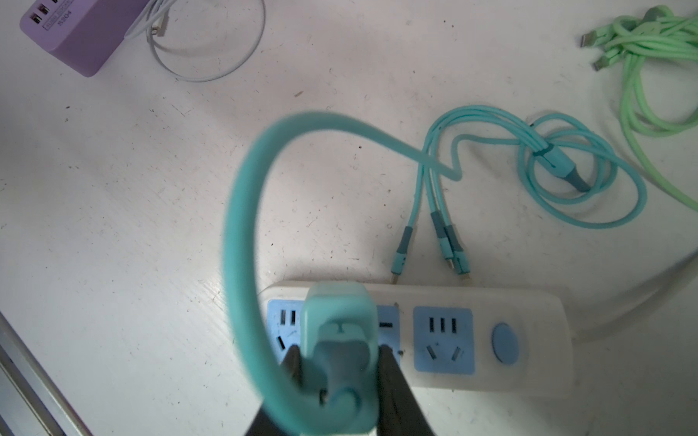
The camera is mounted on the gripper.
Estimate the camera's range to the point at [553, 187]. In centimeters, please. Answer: 19.1cm
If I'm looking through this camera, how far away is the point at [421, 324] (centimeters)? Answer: 15.9cm
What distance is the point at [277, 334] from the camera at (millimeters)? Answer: 161mm
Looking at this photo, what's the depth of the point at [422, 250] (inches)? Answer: 7.5in
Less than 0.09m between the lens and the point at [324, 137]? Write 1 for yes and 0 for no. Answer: 0
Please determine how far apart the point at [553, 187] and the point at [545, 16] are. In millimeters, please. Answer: 131mm
